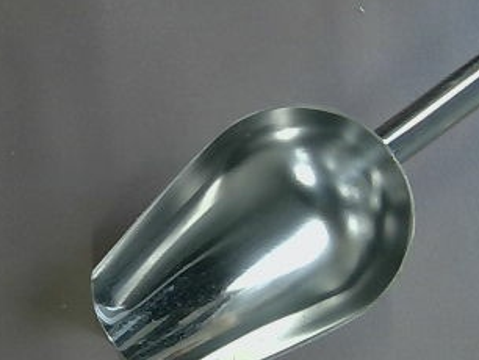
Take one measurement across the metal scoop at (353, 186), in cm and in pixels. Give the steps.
True size ~ 7.9 cm
Edge pixels: (284, 108), (408, 247)
Size in pixels = sqrt((408 - 284)**2 + (247 - 108)**2) = 186 px
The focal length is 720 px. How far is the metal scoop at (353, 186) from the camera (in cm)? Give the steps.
Depth = focal length * true size / size in pixels = 720 * 7.9 / 186 = 30.6 cm
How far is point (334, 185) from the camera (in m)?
0.318
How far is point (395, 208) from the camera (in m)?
0.306
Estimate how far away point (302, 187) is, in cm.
32.0
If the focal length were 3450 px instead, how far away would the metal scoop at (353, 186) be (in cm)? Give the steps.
Depth = focal length * true size / size in pixels = 3450 * 7.9 / 186 = 146.5 cm
